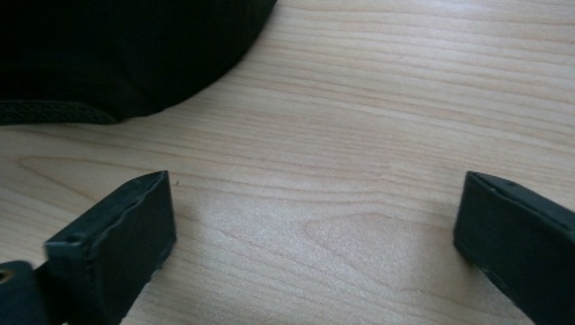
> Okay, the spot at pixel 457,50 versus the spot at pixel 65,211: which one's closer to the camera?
the spot at pixel 65,211
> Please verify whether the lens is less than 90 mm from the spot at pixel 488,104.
no
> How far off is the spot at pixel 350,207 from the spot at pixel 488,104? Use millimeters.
77 mm
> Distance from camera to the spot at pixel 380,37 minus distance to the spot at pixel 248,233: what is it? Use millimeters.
42 mm
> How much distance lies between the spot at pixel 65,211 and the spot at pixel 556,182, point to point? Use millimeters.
178 mm
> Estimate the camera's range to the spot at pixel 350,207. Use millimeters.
104 mm
